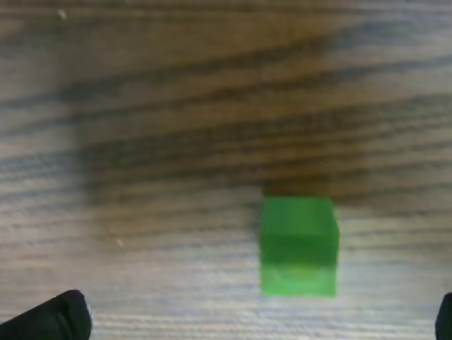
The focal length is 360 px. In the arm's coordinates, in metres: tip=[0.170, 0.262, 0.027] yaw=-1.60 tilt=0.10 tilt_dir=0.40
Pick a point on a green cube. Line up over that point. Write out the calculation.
Green cube: at (298, 218)
Going straight down, the gripper lands at: (267, 274)
Error right in the image ≈ 0.009 m
Error up in the image ≈ 0.014 m
Image right, in the arm's axes = (cos(yaw), sin(yaw)) = (cos(-1.60), sin(-1.60)) = (-0.029, -1.000)
Image up, in the arm's axes = (-sin(yaw), cos(yaw)) = (1.000, -0.029)
Move = error right × image right + error up × image up = 0.009 × (-0.029, -1.000) + 0.014 × (1.000, -0.029) = (0.014, -0.009) m
New position = tip + move = (0.170, 0.262) + (0.014, -0.009) = (0.184, 0.253) m
Length of the move = √(0.014² + (-0.009)²) = 0.017 m
Lined up already (within 0.02 m)? 0.017 < 0.02, so yes
